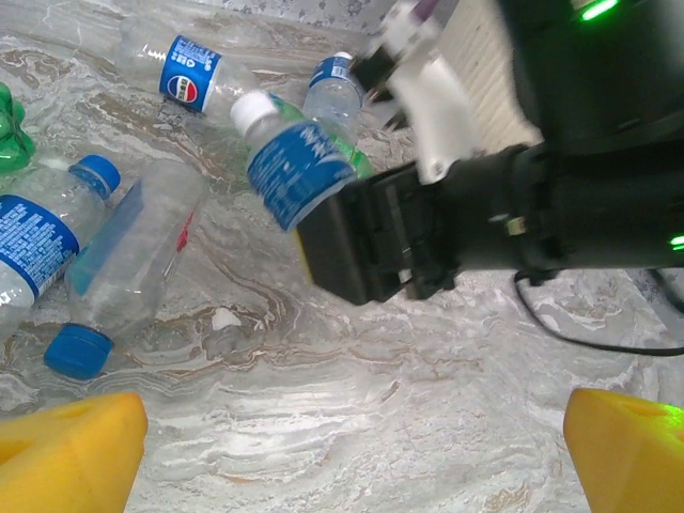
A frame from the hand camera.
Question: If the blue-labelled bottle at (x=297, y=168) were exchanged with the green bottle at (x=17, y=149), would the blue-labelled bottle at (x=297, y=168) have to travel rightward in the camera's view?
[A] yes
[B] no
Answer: B

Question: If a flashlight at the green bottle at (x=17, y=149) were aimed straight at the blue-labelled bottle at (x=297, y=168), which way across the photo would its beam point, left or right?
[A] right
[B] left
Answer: A

